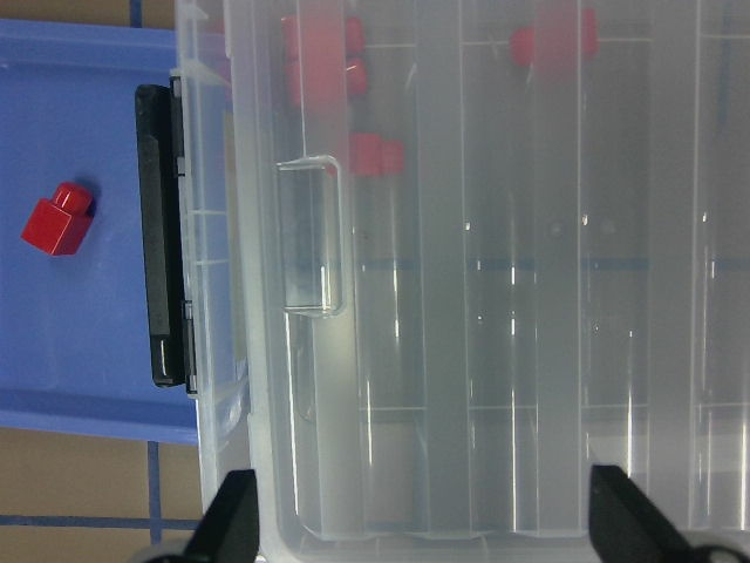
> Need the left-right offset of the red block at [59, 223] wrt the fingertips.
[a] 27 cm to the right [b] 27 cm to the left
b
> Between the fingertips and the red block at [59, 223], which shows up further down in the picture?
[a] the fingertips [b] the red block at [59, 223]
a
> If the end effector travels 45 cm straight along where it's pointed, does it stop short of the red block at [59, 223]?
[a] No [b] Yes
a
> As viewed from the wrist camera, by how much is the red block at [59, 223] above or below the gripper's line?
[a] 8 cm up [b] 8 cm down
a
